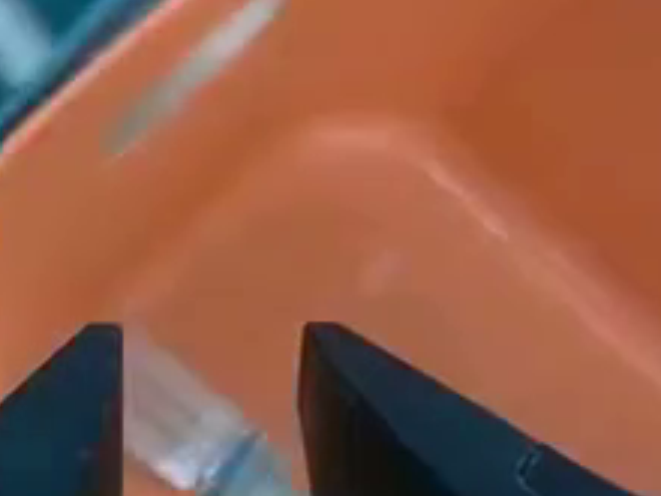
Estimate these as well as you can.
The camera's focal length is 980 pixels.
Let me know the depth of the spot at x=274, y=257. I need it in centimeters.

around 30.8 cm

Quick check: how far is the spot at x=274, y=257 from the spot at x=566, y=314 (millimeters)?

around 92 mm

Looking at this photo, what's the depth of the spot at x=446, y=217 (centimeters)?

around 32.5 cm

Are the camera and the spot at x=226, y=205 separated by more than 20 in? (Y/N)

N

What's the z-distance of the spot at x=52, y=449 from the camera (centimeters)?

around 7.2 cm

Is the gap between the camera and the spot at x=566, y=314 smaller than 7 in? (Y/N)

N

